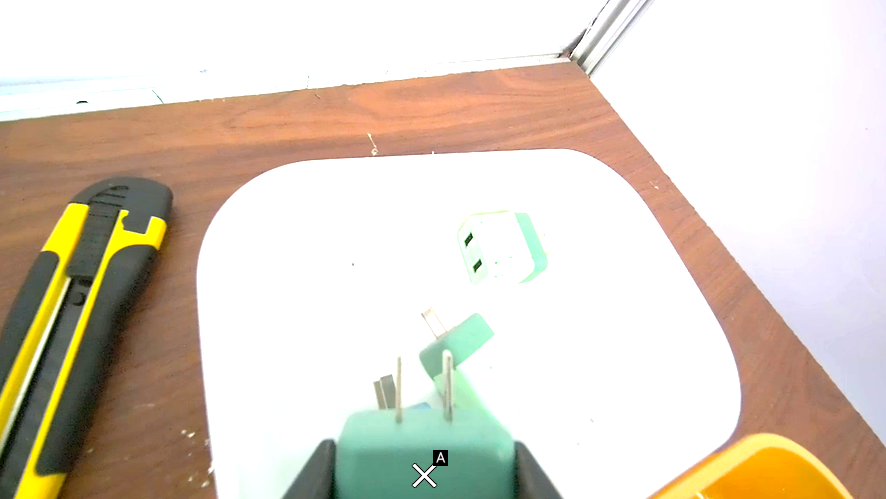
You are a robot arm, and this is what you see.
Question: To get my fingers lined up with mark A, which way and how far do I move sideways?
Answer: right by 0.1 cm

